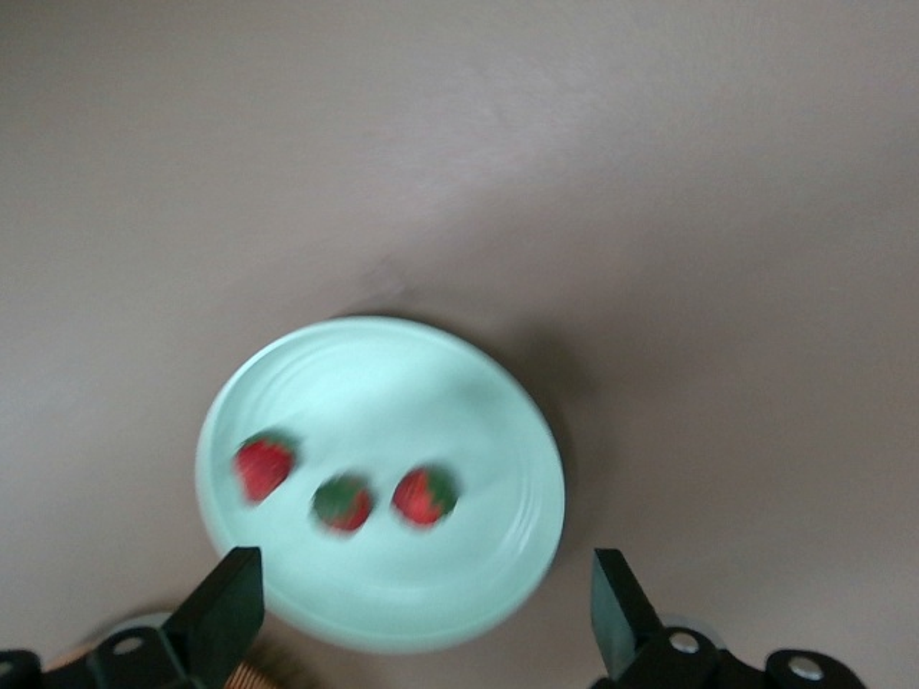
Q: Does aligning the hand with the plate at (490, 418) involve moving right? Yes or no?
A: yes
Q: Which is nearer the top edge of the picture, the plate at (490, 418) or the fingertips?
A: The plate at (490, 418).
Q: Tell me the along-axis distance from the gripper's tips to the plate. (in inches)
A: About 5.4 inches.
